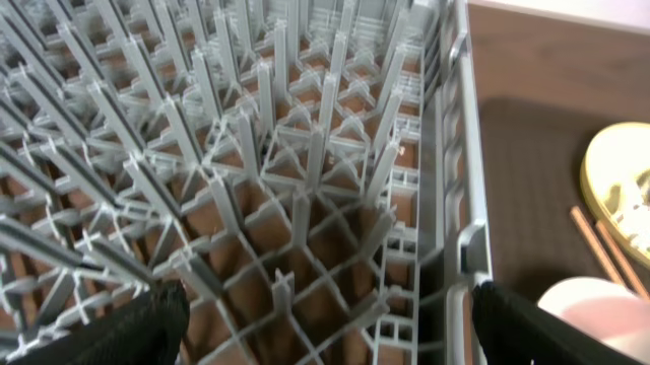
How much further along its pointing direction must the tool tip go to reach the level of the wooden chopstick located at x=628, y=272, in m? 0.155 metres from the fingertips.
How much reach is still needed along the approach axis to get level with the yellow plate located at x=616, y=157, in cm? Roughly 25.2 centimetres.
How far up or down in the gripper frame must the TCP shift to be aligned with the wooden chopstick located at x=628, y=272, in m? You'd move 0.126 metres down.
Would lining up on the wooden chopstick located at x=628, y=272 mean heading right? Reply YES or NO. YES
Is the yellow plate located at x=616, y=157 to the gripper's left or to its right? Right, as far as I can tell.
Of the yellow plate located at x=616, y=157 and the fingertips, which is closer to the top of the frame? The yellow plate located at x=616, y=157 is nearer the top of the frame than the fingertips.
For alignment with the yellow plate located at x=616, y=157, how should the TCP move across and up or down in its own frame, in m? It's 0.306 metres right and 0.056 metres down in the gripper's frame.
